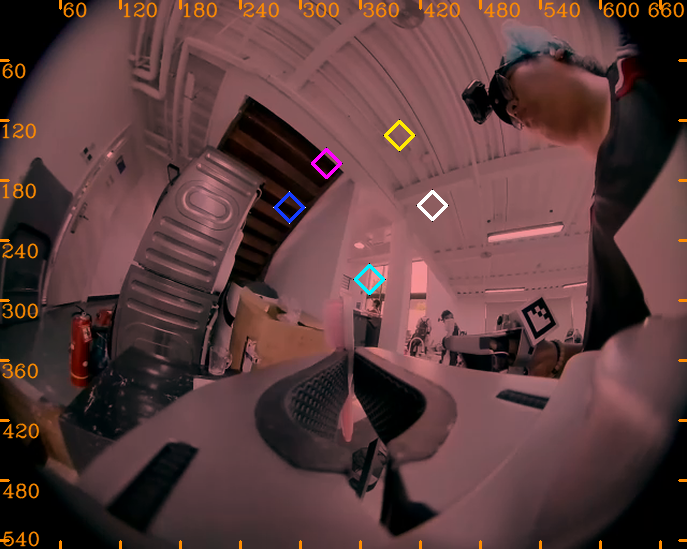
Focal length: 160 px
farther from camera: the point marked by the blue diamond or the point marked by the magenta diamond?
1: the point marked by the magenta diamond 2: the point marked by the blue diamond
2: the point marked by the blue diamond
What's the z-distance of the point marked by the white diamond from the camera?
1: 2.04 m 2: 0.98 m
1: 2.04 m
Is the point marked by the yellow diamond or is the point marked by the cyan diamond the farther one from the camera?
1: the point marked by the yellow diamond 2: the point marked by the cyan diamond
2: the point marked by the cyan diamond
